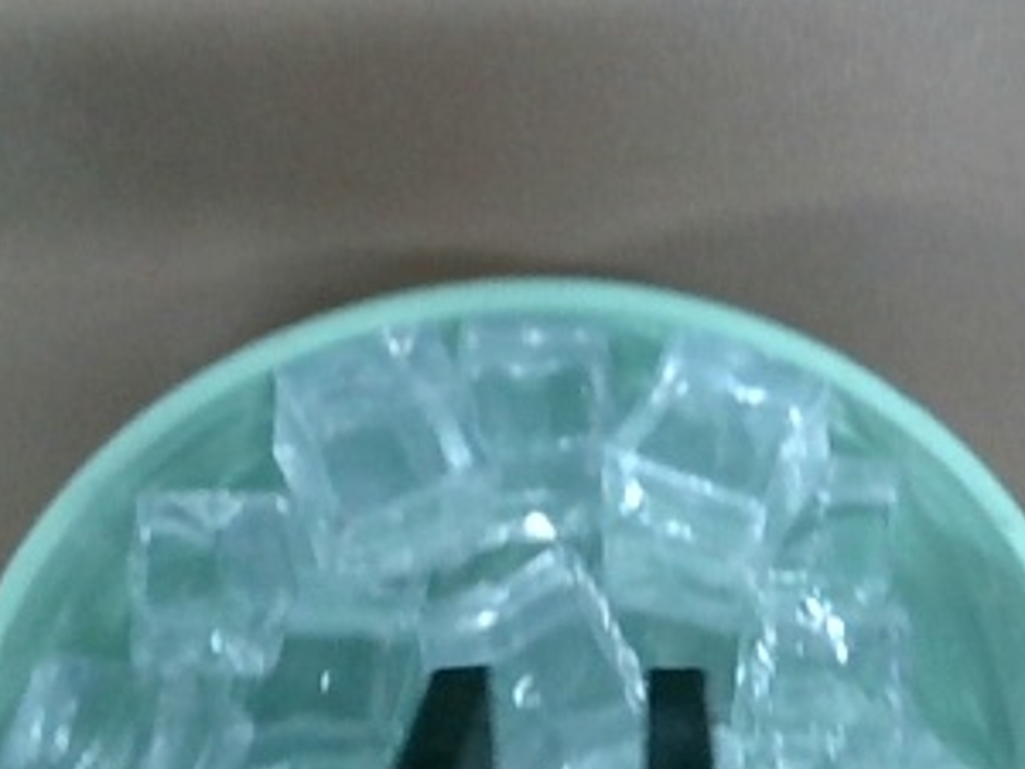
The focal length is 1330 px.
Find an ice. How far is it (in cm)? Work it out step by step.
Location: (216, 555)
Edge pixels: (131, 581), (295, 581)
Size in pixels = 295 - 131 = 164 px
Actual size ~ 1.9 cm
Distance from the camera = focal length * actual size / size in pixels = 1330 * 1.9 / 164 = 15.4 cm
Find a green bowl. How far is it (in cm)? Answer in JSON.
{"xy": [1006, 681], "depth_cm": 15.9}
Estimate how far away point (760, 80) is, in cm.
18.8
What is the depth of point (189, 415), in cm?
14.0
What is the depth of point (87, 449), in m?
0.195
